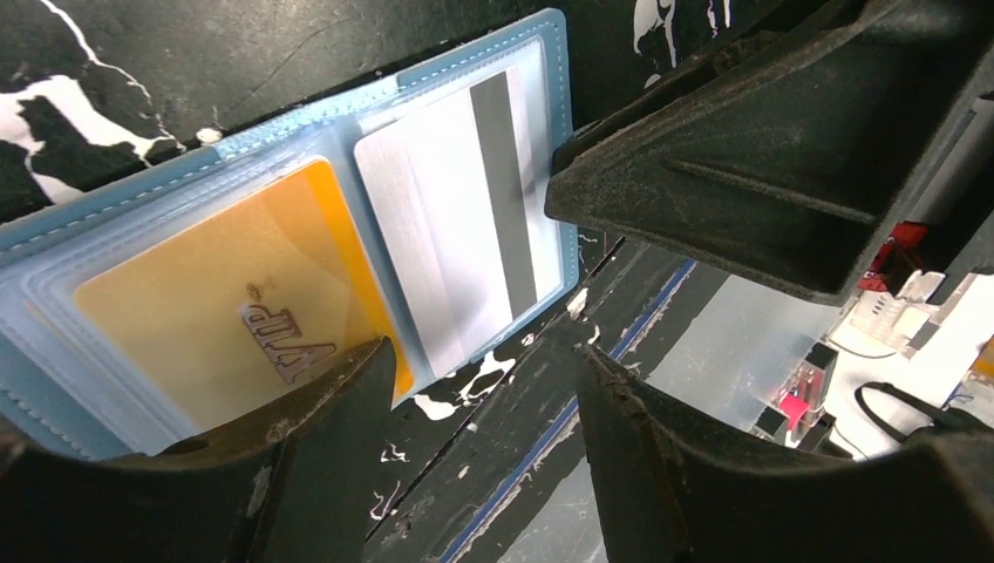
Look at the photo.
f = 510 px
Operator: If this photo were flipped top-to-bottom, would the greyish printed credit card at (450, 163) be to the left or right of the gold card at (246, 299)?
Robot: Right.
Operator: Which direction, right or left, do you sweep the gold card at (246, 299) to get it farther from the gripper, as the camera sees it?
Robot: Left.
